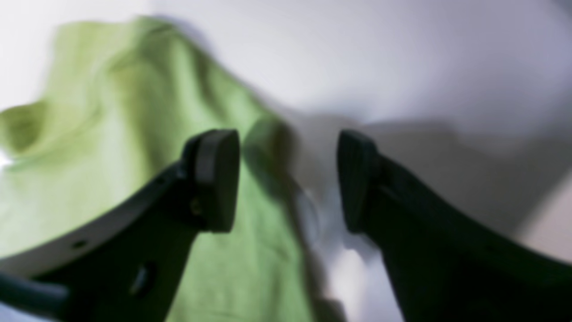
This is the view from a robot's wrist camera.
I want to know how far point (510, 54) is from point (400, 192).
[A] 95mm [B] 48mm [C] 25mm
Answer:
A
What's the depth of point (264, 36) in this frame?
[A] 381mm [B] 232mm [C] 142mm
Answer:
C
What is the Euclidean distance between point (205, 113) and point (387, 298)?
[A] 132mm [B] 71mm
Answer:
A
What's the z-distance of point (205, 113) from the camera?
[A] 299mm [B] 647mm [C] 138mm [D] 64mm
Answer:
C
